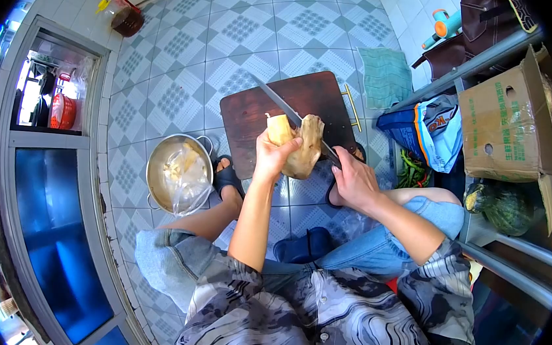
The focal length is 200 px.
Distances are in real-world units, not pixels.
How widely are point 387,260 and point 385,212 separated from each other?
0.422ft

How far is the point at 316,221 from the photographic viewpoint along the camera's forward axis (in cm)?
71.9

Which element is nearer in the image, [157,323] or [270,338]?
[270,338]

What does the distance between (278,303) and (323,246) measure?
364 millimetres

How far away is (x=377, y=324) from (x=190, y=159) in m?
0.74

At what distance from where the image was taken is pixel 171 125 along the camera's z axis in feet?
2.45

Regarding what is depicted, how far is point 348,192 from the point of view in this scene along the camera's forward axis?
36.3cm

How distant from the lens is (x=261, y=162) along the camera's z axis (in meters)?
0.38

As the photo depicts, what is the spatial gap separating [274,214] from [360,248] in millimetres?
377

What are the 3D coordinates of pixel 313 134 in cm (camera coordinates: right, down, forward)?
(7.2, -7.3, 37.9)

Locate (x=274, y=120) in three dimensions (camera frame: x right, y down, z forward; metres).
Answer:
(-0.003, -0.096, 0.365)

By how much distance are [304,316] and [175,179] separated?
62.0 cm

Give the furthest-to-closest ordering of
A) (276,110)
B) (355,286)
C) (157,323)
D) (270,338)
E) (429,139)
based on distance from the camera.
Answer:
(157,323) → (276,110) → (429,139) → (355,286) → (270,338)

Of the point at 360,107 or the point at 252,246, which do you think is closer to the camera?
the point at 252,246

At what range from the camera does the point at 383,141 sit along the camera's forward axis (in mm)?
694

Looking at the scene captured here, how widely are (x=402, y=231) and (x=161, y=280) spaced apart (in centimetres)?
44.6

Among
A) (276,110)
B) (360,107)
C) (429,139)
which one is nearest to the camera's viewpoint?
(429,139)

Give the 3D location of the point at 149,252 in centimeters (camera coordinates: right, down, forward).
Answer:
(-22.7, 14.2, 29.1)

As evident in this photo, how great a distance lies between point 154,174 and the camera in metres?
0.71

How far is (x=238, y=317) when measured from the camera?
24.2cm

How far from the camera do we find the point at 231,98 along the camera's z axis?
1.853 ft

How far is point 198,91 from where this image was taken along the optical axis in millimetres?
736
